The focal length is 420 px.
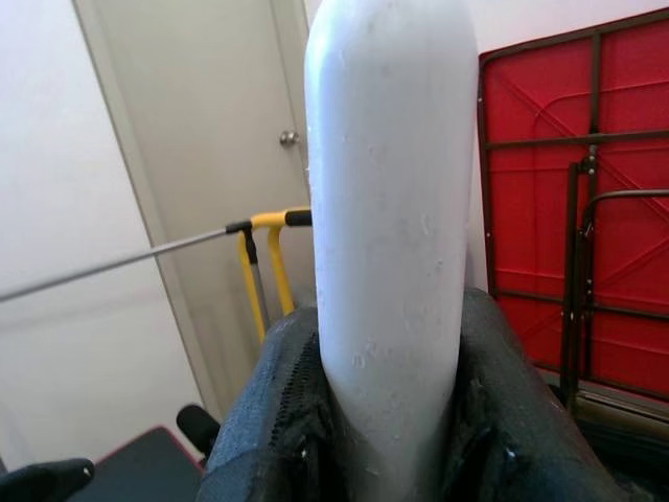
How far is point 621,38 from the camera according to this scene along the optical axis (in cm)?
83.5

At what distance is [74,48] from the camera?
0.946 meters

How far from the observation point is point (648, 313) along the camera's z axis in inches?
36.67

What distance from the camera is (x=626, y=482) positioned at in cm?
79.5

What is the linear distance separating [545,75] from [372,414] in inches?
41.82

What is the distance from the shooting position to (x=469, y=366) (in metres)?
0.067

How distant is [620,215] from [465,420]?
104.3cm

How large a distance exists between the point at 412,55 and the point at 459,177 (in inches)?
0.69

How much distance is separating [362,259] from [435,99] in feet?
0.078

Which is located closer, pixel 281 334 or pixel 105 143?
pixel 281 334

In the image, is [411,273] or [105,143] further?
[105,143]

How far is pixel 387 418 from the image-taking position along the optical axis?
2.48 inches

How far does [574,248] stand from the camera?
957 mm

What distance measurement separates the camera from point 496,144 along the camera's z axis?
1042 mm

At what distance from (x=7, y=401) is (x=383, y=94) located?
1.175 meters

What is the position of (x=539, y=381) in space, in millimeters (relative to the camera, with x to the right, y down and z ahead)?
(31, 20, 64)

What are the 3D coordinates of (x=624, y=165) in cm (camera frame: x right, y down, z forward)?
(60.9, -17.2, 88.7)

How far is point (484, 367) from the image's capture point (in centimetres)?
6.6

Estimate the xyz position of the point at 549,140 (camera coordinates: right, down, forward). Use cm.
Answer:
(48.9, -24.4, 96.3)

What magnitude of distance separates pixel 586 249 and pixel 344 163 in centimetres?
105.8

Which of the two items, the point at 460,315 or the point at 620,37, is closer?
the point at 460,315
